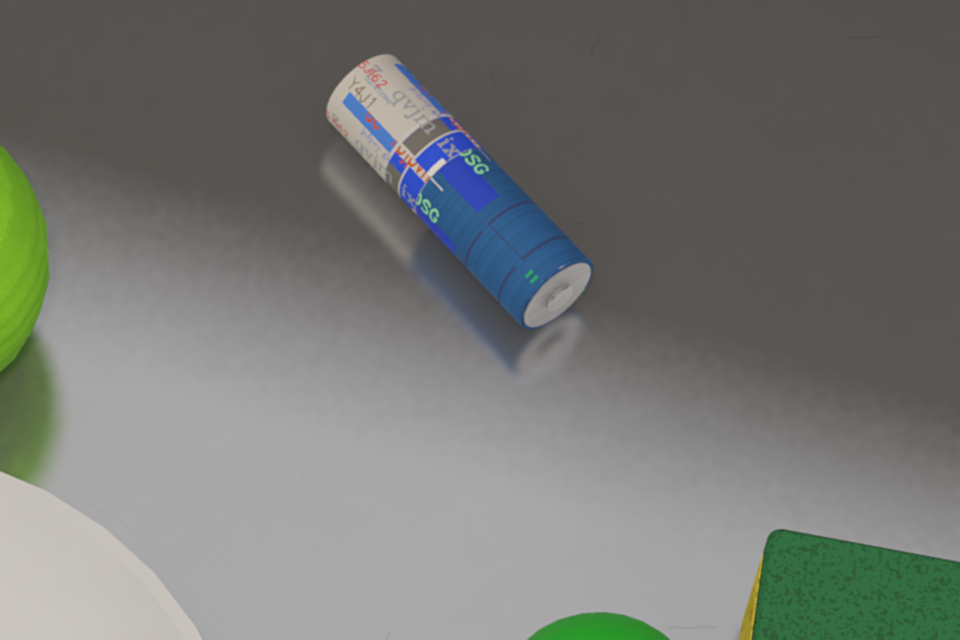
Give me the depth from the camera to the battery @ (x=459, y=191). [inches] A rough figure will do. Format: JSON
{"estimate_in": 28}

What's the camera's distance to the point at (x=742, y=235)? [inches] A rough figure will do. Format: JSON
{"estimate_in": 29}

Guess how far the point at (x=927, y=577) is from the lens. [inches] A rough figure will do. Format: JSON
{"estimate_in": 26}

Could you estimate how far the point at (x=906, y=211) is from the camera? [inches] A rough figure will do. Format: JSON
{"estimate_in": 29}

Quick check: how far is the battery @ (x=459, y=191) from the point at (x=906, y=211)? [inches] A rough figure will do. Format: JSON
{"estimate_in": 4}

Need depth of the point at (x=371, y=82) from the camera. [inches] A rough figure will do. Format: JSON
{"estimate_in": 29}

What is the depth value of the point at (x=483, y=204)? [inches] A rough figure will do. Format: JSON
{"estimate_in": 28}

